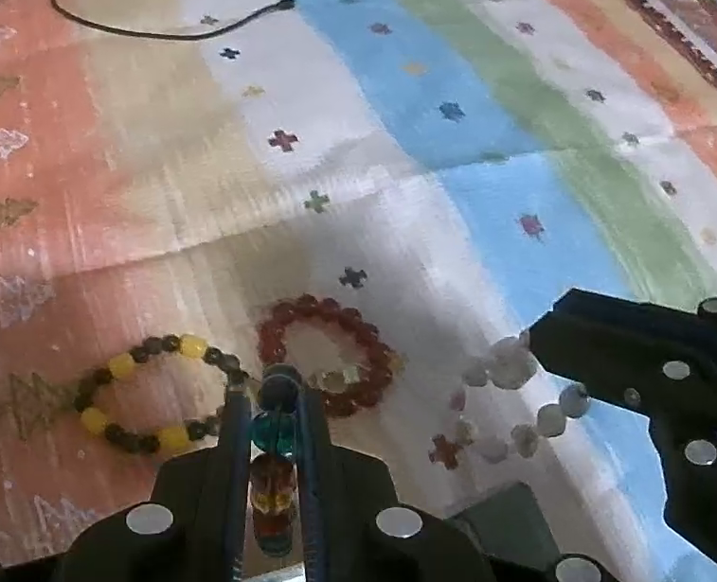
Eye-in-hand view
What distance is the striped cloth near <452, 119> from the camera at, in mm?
That's 436 mm.

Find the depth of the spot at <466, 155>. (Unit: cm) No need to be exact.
Looks like 41 cm.

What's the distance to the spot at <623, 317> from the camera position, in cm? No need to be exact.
Maybe 15 cm.

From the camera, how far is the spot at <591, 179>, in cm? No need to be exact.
Around 44 cm.

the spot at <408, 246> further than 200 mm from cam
yes

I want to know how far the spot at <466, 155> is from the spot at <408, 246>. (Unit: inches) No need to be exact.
My estimate is 4 in.

